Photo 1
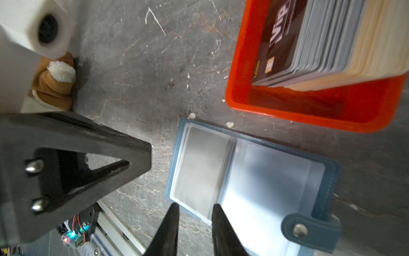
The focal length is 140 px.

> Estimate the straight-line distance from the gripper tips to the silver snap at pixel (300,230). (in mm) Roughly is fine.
78 mm.
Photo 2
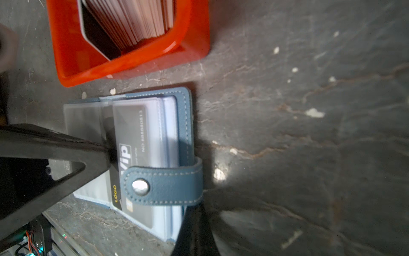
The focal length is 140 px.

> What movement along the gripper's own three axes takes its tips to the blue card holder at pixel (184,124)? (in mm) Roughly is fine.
5 mm left, then 50 mm up, then 18 mm forward.
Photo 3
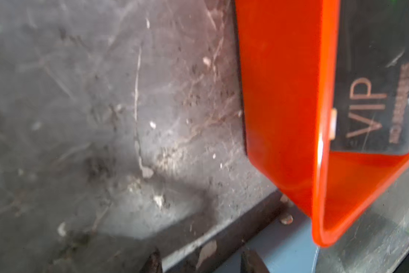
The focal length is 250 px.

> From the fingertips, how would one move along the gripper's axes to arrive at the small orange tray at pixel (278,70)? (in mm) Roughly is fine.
23 mm right, then 69 mm up, then 9 mm forward.
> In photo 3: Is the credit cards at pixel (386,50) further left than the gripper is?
No.
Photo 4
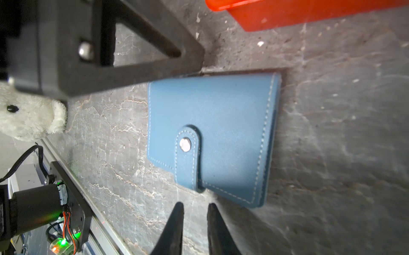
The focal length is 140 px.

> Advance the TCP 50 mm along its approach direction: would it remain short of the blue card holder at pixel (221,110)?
No.
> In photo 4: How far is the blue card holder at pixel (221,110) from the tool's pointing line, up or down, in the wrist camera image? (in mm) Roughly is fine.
57 mm up.
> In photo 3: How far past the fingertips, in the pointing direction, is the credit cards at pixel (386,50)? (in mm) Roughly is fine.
12 mm.
